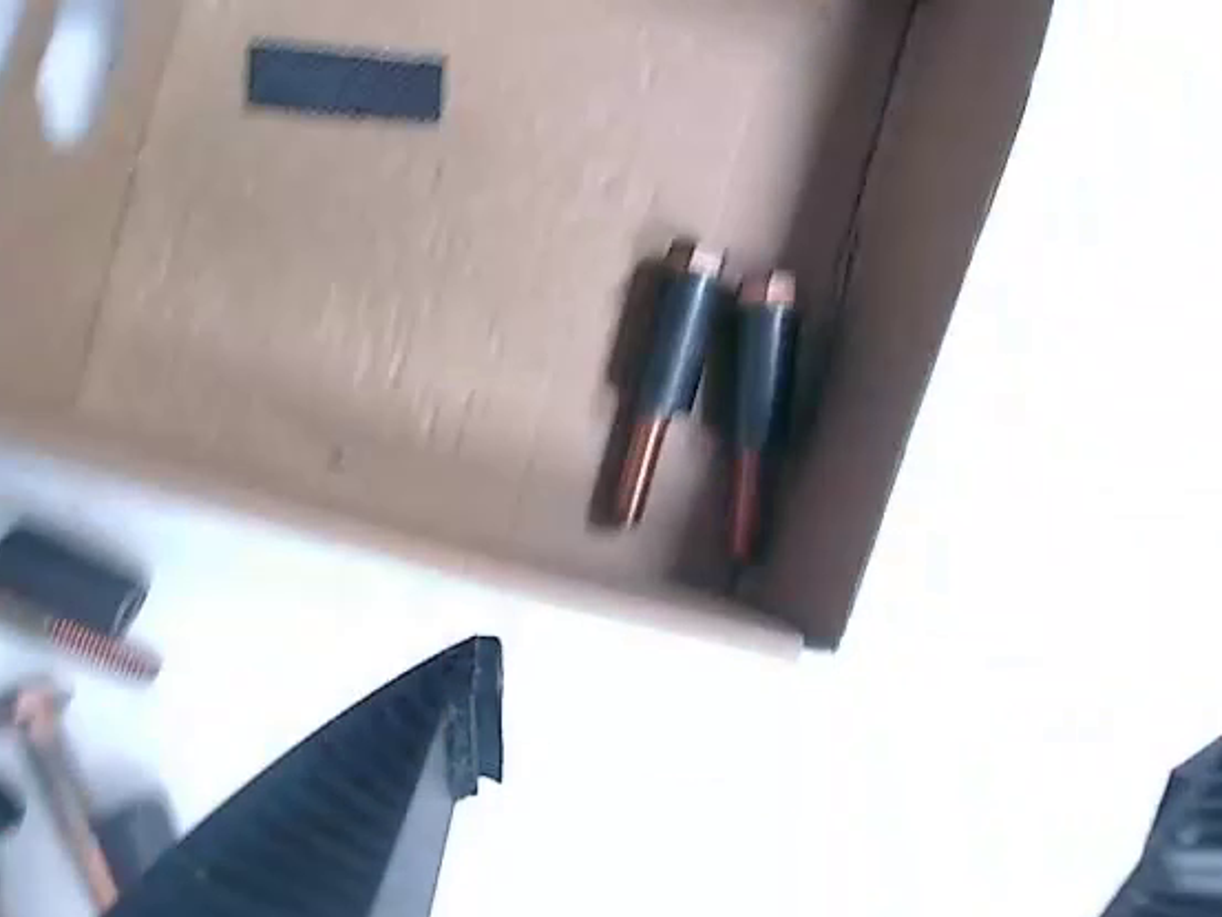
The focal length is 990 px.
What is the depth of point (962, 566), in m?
0.277
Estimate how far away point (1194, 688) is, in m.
0.284
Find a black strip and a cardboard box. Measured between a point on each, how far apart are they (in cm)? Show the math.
Black strip: at (345, 82), depth: about 25.2 cm
Cardboard box: at (880, 332), depth: about 23.5 cm
Difference in the image plane: about 14.6 cm
Depth difference = 25.2 - 23.5 = 1.7 cm
Straight-line distance = sqrt(difference in the image plane^2 + depth difference^2) = sqrt(14.6^2 + 1.7^2) = 14.7 cm
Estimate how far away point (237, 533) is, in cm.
26.2
